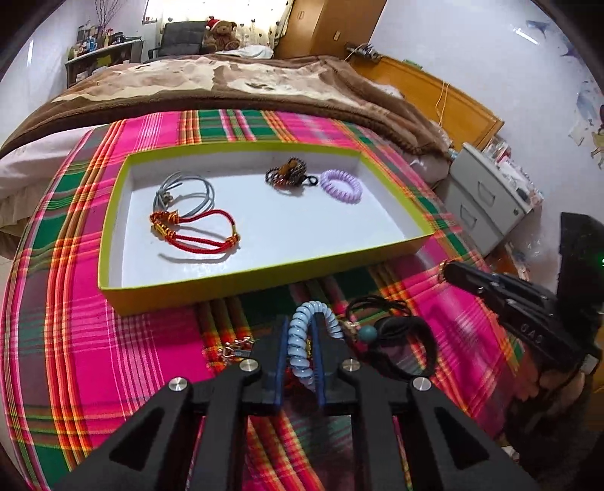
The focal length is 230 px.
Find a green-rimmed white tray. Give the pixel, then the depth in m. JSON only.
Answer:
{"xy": [113, 212], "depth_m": 0.128}

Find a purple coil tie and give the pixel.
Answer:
[341,185]

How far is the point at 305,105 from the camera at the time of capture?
1.624 ft

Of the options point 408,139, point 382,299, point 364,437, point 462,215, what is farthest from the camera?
point 462,215

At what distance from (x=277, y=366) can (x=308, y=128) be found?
0.389m

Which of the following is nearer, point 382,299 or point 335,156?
point 382,299

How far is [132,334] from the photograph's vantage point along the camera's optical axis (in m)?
0.112

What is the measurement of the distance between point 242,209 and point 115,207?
110 mm

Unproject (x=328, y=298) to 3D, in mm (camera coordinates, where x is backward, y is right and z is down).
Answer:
(-170, 22, 29)

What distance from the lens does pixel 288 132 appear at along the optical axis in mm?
326

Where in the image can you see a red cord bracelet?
(196, 230)

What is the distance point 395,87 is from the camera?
1.228m

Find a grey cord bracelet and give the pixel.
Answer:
(189,191)

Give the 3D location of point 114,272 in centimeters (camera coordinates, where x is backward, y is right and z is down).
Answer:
(-11.6, -11.9, 0.8)

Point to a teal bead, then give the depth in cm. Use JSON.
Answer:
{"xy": [368, 332], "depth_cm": 14.0}

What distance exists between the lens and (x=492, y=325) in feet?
0.675

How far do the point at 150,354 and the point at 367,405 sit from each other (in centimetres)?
12.2

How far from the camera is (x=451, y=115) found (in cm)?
95.2

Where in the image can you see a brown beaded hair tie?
(289,176)

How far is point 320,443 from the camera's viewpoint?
106mm

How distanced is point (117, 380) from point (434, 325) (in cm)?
24.8

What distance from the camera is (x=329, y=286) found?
0.581 ft

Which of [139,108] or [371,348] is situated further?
[139,108]
